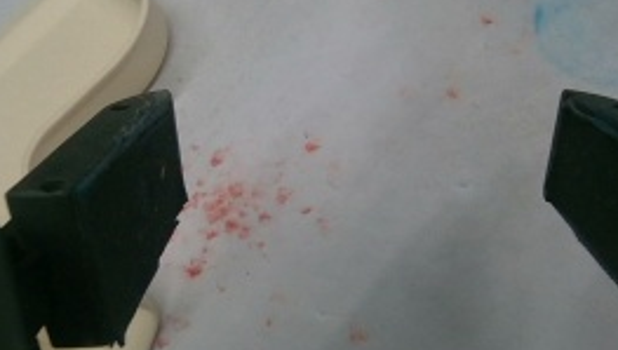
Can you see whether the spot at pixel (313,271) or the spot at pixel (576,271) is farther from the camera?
the spot at pixel (313,271)
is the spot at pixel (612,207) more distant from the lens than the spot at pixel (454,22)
no
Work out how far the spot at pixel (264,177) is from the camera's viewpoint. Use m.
0.160 meters
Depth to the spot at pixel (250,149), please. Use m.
0.167 meters
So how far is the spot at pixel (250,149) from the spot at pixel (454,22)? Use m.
0.078 meters
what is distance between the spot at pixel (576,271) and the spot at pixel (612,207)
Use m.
0.043 meters
